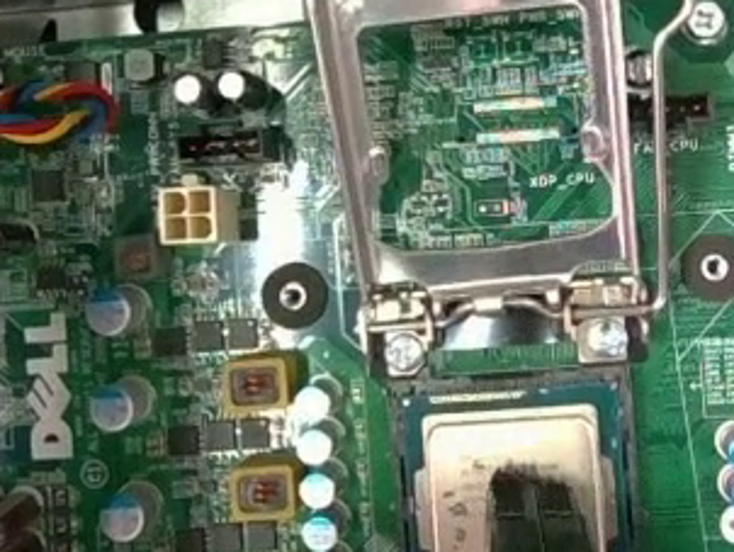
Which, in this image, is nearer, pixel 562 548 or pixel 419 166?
pixel 562 548

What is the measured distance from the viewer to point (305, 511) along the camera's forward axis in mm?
176

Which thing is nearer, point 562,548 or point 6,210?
point 562,548

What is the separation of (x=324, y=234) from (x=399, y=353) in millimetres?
26

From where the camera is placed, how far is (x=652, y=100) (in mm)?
152

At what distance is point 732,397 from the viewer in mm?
166

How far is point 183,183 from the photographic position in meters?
0.18

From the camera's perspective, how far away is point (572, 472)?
0.546 feet

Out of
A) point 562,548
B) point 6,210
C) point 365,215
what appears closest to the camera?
point 562,548

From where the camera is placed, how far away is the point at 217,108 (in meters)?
0.18

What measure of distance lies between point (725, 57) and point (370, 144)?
0.214 ft

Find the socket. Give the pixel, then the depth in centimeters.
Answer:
(409, 485), 17.4 centimeters

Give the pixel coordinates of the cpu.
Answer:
(458,463)

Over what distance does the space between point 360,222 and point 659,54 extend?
0.06 m

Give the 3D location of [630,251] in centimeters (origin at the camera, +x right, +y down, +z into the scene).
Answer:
(4.5, -0.4, 16.1)

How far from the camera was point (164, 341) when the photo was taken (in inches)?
7.21

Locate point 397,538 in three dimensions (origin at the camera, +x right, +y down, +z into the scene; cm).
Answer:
(0.6, 4.7, 17.7)

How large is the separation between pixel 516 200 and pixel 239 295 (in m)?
0.05

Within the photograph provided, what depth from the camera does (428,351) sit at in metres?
0.17

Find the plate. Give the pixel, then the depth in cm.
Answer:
(482, 134), 17.2 cm
